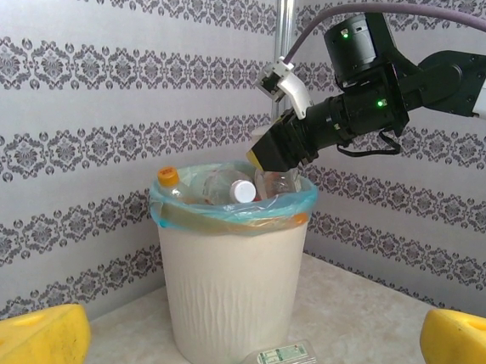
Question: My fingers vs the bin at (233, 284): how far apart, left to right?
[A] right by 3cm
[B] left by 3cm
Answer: B

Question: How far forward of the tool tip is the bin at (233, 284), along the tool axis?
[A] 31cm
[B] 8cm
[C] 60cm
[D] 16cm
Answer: A

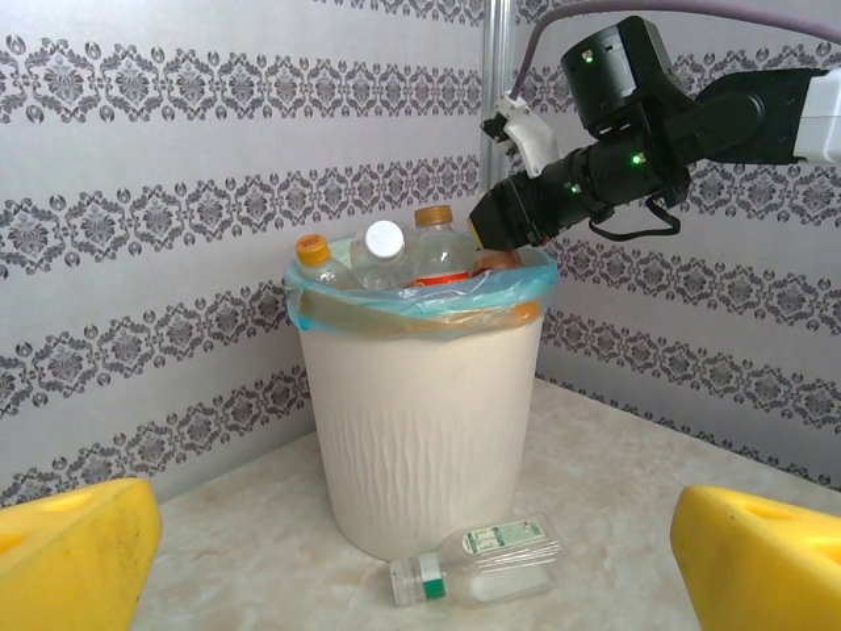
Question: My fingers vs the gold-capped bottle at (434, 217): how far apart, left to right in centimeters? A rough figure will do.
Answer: Right by 2cm.

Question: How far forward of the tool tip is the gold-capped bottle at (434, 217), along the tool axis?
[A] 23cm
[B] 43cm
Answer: B

